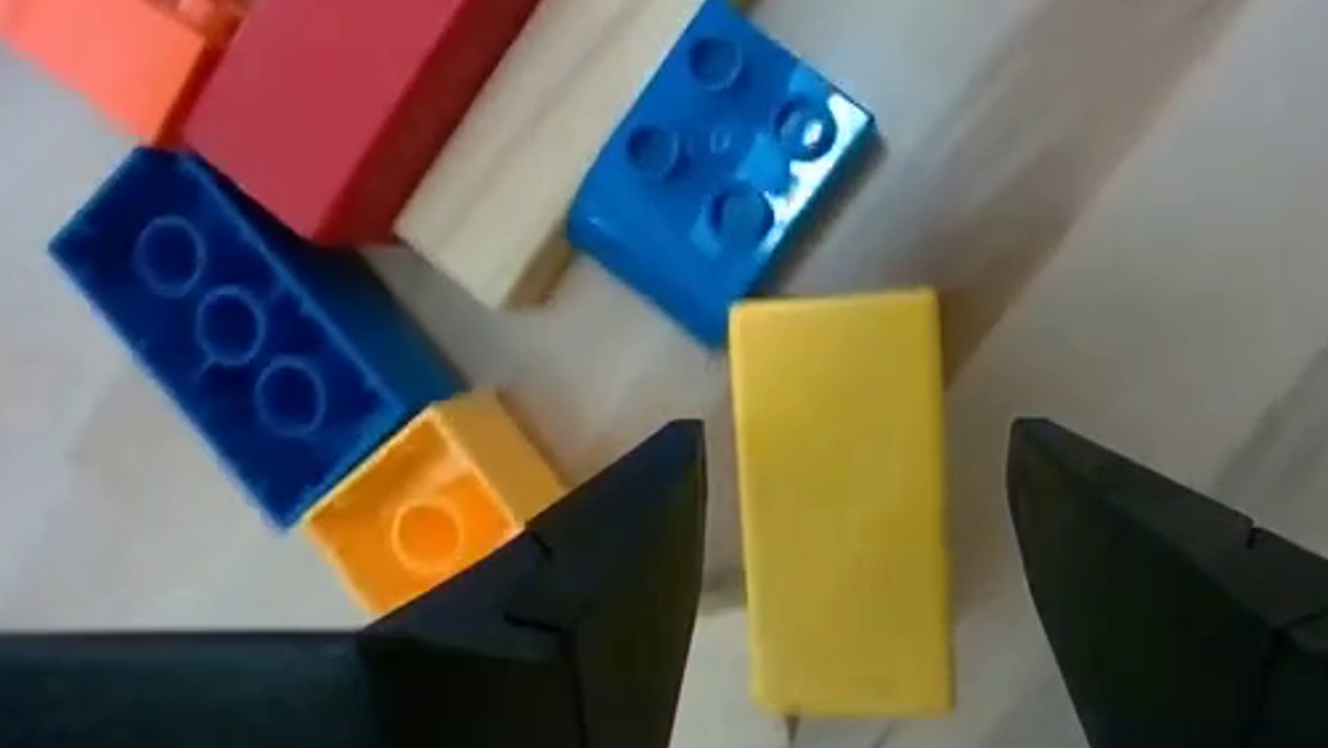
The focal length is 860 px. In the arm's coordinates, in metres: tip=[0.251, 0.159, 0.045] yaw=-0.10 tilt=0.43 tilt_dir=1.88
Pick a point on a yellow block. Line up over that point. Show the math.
Yellow block: at (833, 489)
Going straight down, the gripper lands at: (863, 452)
Error right in the image ≈ -0.004 m
Error up in the image ≈ -0.005 m
Image right, in the arm's axes = (cos(yaw), sin(yaw)) = (cos(-0.10), sin(-0.10)) = (0.995, -0.100)
Image up, in the arm's axes = (-sin(yaw), cos(yaw)) = (0.100, 0.995)
Move = error right · image right + error up · image up = -0.004 · (0.995, -0.100) + (-0.005) · (0.100, 0.995) = (-0.004, -0.005) m
Target = tip + move = (0.251, 0.159) + (-0.004, -0.005) = (0.247, 0.154) m
Length of the move = √((-0.004)² + (-0.005)²) = 0.006 m
Lined up before moving (within 0.02 m)? 0.006 < 0.02, so yes
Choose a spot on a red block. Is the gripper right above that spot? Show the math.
Red block: at (375, 25)
Going straight down, the gripper lands at: (863, 452)
Error right in the image ≈ -0.073 m
Error up in the image ≈ 0.063 m
Image right, in the arm's axes = (cos(yaw), sin(yaw)) = (cos(-0.10), sin(-0.10)) = (0.995, -0.100)
Image up, in the arm's axes = (-sin(yaw), cos(yaw)) = (0.100, 0.995)
Move = error right · image right + error up · image up = -0.073 · (0.995, -0.100) + 0.063 · (0.100, 0.995) = (-0.066, 0.070) m
Target = tip + move = (0.251, 0.159) + (-0.066, 0.070) = (0.185, 0.229) m
Length of the move = √((-0.066)² + 0.070²) = 0.096 m
Lined up (within 0.02 m)? 0.096 ≥ 0.02, so no
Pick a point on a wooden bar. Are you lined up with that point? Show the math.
Wooden bar: at (584, 80)
Going straight down, the gripper lands at: (863, 452)
Error right in the image ≈ -0.045 m
Error up in the image ≈ 0.058 m
Image right, in the arm's axes = (cos(yaw), sin(yaw)) = (cos(-0.10), sin(-0.10)) = (0.995, -0.100)
Image up, in the arm's axes = (-sin(yaw), cos(yaw)) = (0.100, 0.995)
Move = error right · image right + error up · image up = -0.045 · (0.995, -0.100) + 0.058 · (0.100, 0.995) = (-0.039, 0.062) m
Target = tip + move = (0.251, 0.159) + (-0.039, 0.062) = (0.212, 0.221) m
Length of the move = √((-0.039)² + 0.062²) = 0.073 m
Lined up (within 0.02 m)? 0.073 ≥ 0.02, so no
